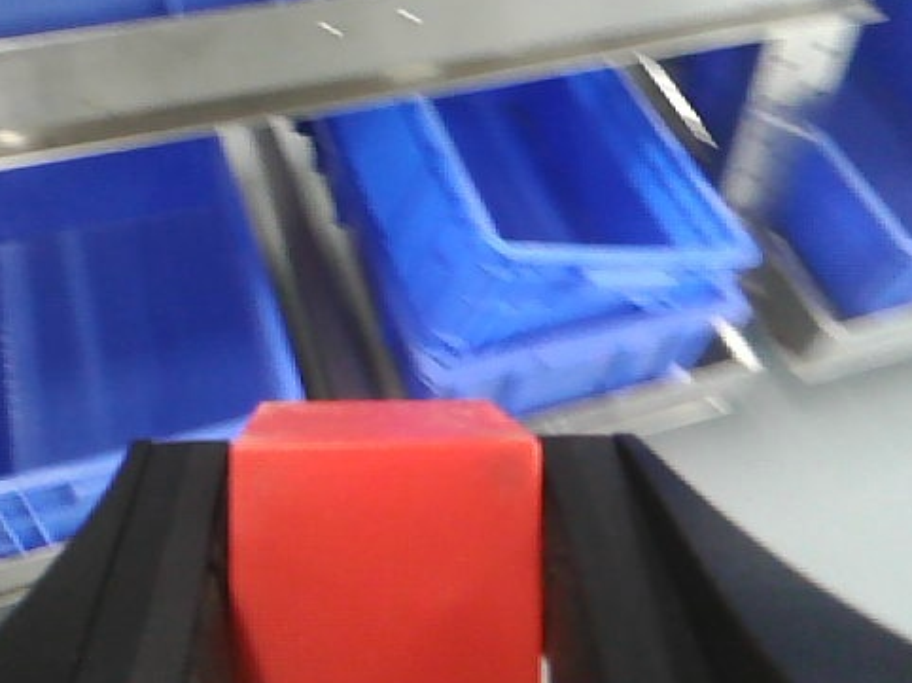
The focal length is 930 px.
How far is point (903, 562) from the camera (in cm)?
111.1
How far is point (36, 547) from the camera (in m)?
0.89
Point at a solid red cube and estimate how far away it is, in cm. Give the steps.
Pixel: (385, 557)
Endpoints: (229, 566), (538, 566)
Apparent size = 538 - 229 = 309 px
Physical size ≈ 3.3 cm
Depth = focal length × physical size / apparent size = 930 × 3.3 / 309 = 9.9 cm
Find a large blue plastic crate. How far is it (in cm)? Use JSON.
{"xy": [106, 316], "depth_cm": 108.1}
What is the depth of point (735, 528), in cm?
9.4
